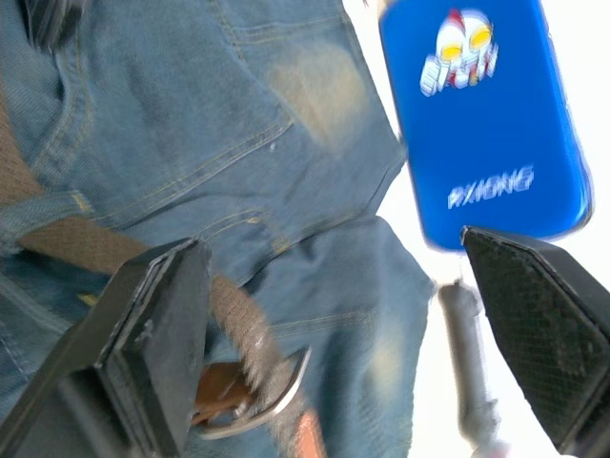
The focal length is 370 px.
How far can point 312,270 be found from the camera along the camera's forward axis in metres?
0.307

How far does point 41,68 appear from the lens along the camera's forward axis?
18.4cm

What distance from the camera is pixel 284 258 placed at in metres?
0.296

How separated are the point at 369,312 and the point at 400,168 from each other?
9.01 inches

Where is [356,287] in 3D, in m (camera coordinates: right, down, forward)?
(0.047, 0.056, 0.335)

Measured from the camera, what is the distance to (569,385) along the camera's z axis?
0.064 metres

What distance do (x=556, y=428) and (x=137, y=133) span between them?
0.764ft

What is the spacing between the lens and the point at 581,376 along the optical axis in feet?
0.201

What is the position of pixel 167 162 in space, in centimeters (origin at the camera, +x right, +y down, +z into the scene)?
(-8.6, -3.9, 23.5)

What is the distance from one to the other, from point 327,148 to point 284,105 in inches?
2.67

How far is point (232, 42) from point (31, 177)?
194 mm

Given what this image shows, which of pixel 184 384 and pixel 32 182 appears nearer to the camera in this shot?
pixel 184 384

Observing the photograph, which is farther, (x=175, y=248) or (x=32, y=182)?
(x=32, y=182)

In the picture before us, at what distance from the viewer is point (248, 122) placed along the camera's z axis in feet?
0.975

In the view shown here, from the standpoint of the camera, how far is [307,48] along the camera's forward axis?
389 millimetres

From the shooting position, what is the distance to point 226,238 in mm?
262

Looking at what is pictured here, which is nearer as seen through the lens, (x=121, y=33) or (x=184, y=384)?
(x=184, y=384)
